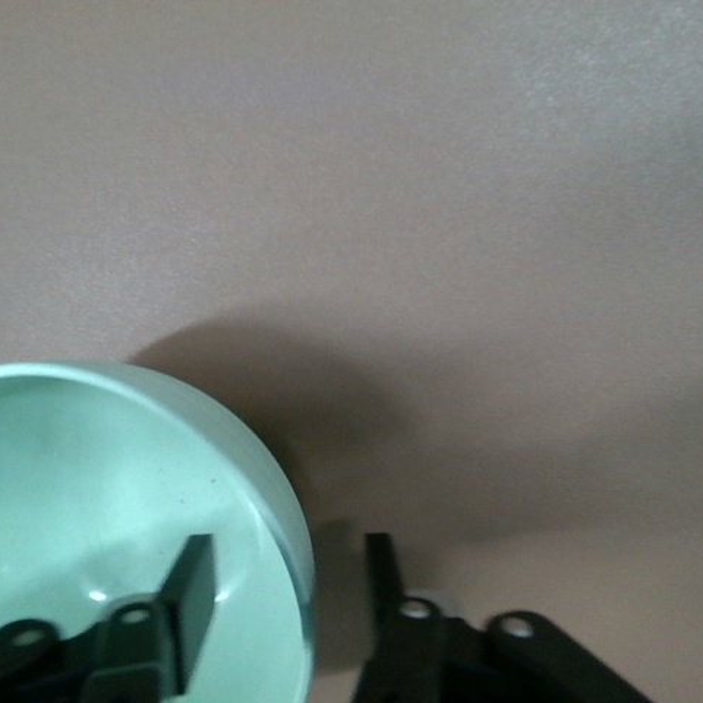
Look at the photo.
> Which way to the green bowl at (41, 491) from the tool tip, left or right?
With the gripper as reference, the green bowl at (41, 491) sits to the left.
> how much up/down does the arm need to go, in the end effector's frame, to face the green bowl at (41, 491) straight on
Relative to where the jaws point in the wrist view, the green bowl at (41, 491) is 0.010 m up.
